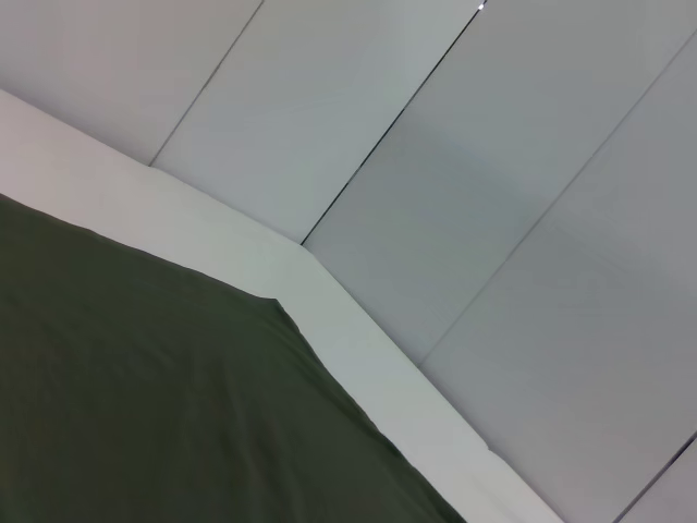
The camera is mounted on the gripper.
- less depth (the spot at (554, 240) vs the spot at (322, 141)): the spot at (554, 240)
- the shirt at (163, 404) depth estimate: 49 cm
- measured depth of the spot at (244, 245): 107 cm
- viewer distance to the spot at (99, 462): 39 cm
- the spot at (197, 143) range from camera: 113 cm
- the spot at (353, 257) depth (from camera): 132 cm
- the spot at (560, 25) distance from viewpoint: 117 cm
